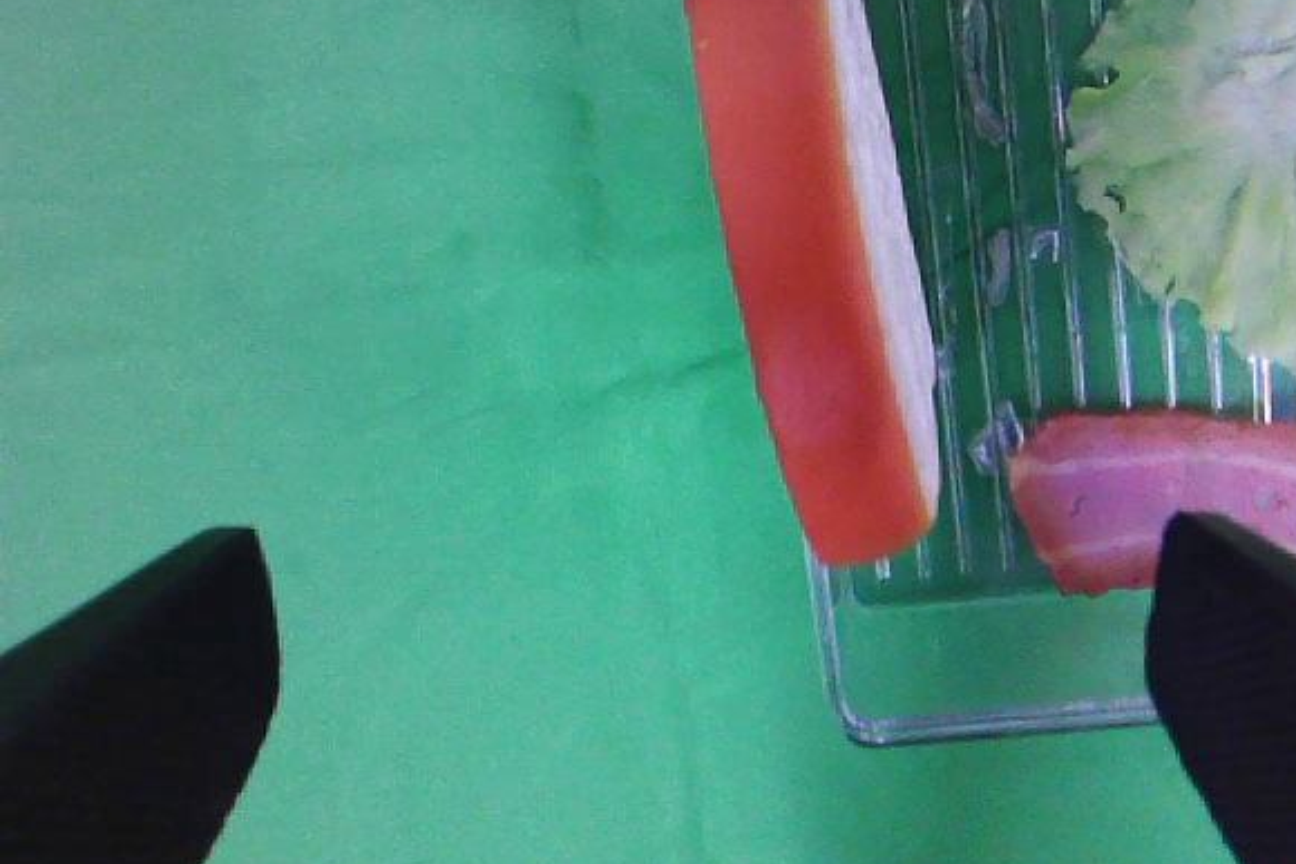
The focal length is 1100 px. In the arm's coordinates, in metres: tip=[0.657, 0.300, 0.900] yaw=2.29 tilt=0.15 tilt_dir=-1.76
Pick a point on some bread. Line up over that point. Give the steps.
Bread: pixel (792, 99)
Where the gripper would land: (758, 269)
Error right in the image ≈ 0.007 m
Error up in the image ≈ 0.052 m
Image right, in the arm's axes = (cos(yaw), sin(yaw)) = (cos(2.29), sin(2.29)) = (-0.659, 0.752)
Image up, in the arm's axes = (-sin(yaw), cos(yaw)) = (-0.752, -0.659)
Move = error right × image right + error up × image up = 0.007 × (-0.659, 0.752) + 0.052 × (-0.752, -0.659) = (-0.044, -0.029) m
Target = tip + move = (0.657, 0.300) + (-0.044, -0.029) = (0.613, 0.271) m
Distance to move = √((-0.044)² + (-0.029)²) = 0.053 m
Lined up before the move (within 0.02 m)? 0.053 ≥ 0.02, so no
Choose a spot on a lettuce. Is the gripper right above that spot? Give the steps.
Lettuce: pixel (1247, 150)
Where the gripper would land: (758, 269)
Error right in the image ≈ 0.116 m
Error up in the image ≈ 0.035 m
Image right, in the arm's axes = (cos(yaw), sin(yaw)) = (cos(2.29), sin(2.29)) = (-0.659, 0.752)
Image up, in the arm's axes = (-sin(yaw), cos(yaw)) = (-0.752, -0.659)
Move = error right × image right + error up × image up = 0.116 × (-0.659, 0.752) + 0.035 × (-0.752, -0.659) = (-0.103, 0.064) m
Target = tip + move = (0.657, 0.300) + (-0.103, 0.064) = (0.554, 0.364) m
Distance to move = √((-0.103)² + 0.064²) = 0.121 m
Lined up (within 0.02 m)? 0.121 ≥ 0.02, so no
